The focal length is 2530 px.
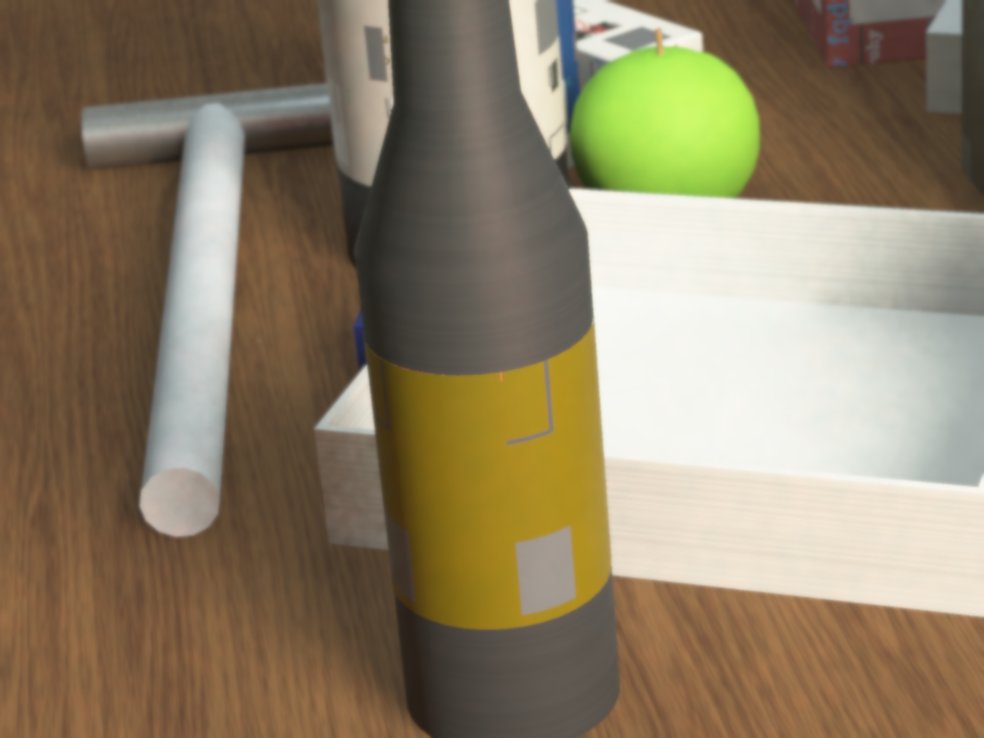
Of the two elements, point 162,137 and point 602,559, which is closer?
point 602,559

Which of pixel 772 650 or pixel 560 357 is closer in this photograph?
pixel 560 357

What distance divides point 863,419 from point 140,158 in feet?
1.25

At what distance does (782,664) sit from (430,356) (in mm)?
152

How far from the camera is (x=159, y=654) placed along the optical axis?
739mm

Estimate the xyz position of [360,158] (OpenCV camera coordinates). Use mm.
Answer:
(-49, -78, 936)

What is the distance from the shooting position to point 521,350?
628 millimetres

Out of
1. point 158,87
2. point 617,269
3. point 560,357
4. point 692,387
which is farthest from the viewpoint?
point 158,87

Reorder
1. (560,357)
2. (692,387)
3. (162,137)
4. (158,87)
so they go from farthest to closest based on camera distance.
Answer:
(158,87), (162,137), (692,387), (560,357)

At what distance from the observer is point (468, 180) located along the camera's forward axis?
615 millimetres

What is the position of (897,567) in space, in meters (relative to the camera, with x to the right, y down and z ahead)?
(0.116, 0.057, 0.723)

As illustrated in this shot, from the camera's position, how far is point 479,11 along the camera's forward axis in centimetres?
60.4

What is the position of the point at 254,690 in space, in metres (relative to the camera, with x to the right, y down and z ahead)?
(-0.068, 0.091, 0.718)

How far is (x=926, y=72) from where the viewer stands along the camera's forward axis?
1.06 m

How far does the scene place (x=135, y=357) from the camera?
3.008 feet

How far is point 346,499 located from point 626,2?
50.6 centimetres

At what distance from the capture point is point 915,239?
879 mm

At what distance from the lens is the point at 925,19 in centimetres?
111.2

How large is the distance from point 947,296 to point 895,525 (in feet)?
0.61

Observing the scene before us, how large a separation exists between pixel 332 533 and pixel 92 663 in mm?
89

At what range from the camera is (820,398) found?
84.0 cm

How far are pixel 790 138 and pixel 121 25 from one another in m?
0.38
